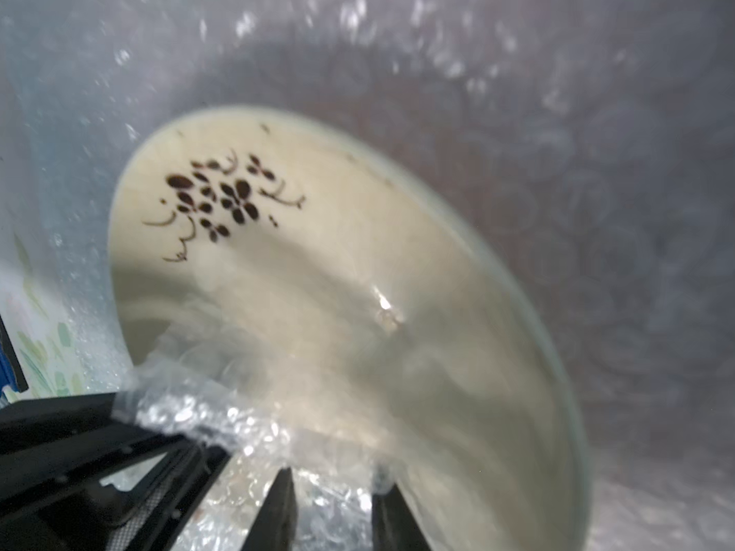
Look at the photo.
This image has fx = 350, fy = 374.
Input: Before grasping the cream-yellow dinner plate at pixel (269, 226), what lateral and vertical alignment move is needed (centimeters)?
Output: 1.4 centimetres to the left, 5.7 centimetres up.
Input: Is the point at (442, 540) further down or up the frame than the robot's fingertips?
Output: Down.
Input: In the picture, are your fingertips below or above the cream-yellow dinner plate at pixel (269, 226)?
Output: Below.
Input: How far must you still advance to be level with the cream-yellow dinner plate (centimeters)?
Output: Approx. 2.7 centimetres.
